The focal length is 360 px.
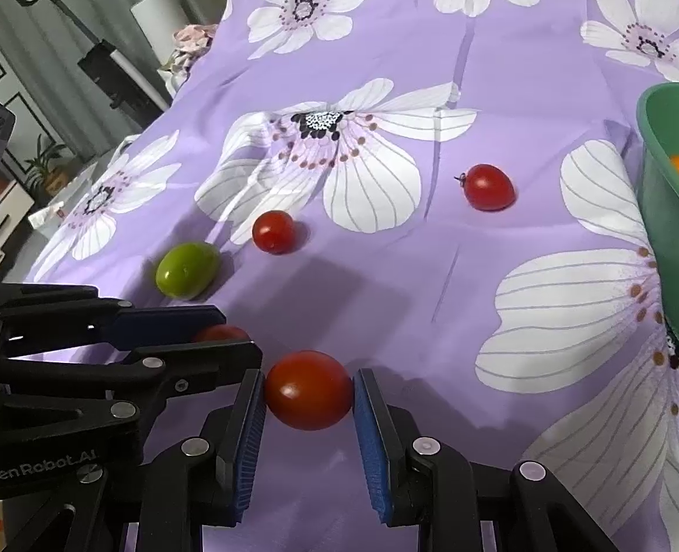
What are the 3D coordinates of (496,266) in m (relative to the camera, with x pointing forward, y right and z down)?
(0.175, 0.082, -0.005)

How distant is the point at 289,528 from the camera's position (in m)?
0.119

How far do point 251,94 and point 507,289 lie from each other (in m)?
0.405

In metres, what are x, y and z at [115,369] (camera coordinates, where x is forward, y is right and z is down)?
(0.090, -0.067, 0.028)

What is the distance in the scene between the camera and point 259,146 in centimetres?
28.1

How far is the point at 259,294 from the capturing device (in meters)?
0.206

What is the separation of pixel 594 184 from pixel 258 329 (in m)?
0.206

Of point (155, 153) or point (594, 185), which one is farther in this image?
point (155, 153)

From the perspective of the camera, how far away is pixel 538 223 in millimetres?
174

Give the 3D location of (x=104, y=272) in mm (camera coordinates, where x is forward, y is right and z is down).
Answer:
(243, -187, -4)

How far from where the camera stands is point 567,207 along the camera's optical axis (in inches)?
6.54

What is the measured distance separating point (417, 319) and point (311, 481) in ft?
0.292

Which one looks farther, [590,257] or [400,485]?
[590,257]

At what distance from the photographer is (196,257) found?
0.679 feet

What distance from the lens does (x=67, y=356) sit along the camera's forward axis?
17.0 cm

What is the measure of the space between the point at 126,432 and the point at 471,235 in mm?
186

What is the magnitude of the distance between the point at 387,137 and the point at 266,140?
0.348 ft

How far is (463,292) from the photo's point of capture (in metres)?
0.172

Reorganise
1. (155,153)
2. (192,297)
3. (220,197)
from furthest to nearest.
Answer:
(155,153)
(220,197)
(192,297)

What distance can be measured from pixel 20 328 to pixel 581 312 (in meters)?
0.237

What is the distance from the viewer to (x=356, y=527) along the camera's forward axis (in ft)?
0.374

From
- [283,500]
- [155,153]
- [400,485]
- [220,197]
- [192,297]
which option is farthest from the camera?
[155,153]

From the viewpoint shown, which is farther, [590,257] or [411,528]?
[590,257]
